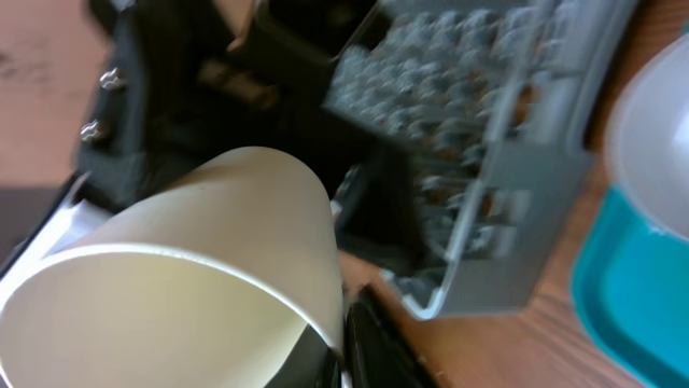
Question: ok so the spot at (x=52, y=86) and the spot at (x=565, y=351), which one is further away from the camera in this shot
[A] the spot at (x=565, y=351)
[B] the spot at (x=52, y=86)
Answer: B

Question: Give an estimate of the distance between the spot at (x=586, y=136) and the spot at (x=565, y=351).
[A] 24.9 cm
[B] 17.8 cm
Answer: B

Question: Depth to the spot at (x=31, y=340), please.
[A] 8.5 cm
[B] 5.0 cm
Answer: A

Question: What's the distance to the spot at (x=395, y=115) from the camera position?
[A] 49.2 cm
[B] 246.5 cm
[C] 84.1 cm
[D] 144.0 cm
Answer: A

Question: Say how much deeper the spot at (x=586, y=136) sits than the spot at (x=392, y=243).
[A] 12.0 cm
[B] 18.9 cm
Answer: A

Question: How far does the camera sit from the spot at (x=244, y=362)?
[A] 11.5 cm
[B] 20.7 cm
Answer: A

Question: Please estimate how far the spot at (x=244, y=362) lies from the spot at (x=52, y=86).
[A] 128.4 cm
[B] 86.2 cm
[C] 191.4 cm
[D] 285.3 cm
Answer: B

